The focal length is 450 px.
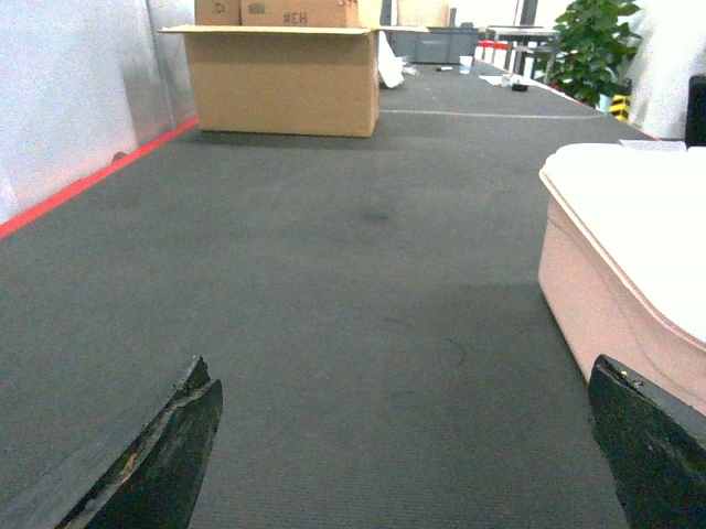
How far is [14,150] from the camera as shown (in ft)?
2.343

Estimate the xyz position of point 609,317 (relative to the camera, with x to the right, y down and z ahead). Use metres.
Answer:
(0.188, 0.033, 0.341)

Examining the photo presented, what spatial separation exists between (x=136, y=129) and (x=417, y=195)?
2.315 ft

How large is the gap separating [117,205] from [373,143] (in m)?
0.593

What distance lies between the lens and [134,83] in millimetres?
1026

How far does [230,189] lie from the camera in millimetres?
823

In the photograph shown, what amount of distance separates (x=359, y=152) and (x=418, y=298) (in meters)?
0.597

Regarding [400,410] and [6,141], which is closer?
[400,410]

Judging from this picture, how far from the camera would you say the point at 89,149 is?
0.890 meters

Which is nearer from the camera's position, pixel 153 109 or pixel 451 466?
pixel 451 466

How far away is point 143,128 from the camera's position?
107.6cm

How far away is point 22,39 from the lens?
72.1 cm

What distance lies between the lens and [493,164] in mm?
971

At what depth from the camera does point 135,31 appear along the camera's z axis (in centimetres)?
102.0

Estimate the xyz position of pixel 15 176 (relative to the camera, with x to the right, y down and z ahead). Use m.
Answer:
(-0.565, -0.159, 0.719)

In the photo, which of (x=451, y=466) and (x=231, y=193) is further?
(x=231, y=193)

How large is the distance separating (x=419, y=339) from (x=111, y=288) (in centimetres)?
36.9
